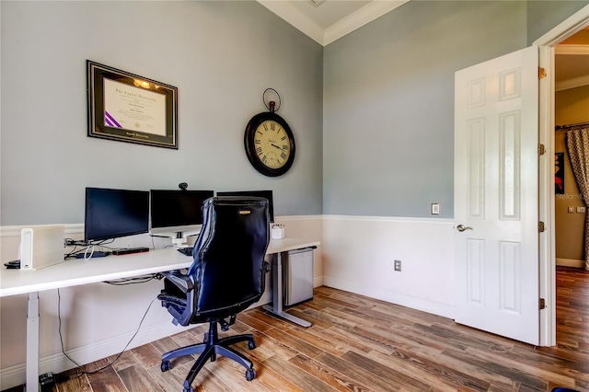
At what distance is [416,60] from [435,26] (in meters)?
0.35

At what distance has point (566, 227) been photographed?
4.70 meters

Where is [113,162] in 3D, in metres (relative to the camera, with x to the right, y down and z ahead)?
(-1.37, -0.26, 2.02)

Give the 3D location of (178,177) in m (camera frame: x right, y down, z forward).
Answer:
(-1.03, -0.17, 2.37)

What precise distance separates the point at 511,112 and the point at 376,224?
64.3 inches

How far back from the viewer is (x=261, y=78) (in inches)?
120

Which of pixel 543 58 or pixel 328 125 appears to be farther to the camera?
pixel 328 125

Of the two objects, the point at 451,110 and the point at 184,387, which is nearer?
the point at 184,387

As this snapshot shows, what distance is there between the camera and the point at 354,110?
3.42m

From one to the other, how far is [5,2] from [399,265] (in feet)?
12.5

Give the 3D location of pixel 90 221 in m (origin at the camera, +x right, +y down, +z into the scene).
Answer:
(-1.28, 0.16, 1.67)

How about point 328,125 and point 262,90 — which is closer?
point 262,90

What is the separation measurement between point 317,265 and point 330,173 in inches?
50.3

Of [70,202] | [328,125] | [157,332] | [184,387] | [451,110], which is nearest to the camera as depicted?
[184,387]

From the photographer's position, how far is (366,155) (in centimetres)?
330

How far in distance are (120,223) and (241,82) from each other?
184 centimetres

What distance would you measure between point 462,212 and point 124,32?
10.7 ft

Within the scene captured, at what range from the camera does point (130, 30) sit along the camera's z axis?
2102 mm

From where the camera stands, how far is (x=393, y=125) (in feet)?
10.0

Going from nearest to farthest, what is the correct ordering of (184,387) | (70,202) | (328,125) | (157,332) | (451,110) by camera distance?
(184,387)
(70,202)
(157,332)
(451,110)
(328,125)

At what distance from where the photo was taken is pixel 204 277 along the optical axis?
1.50 meters

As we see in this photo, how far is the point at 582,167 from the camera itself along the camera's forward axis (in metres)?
4.45

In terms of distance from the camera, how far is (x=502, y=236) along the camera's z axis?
2.26 metres
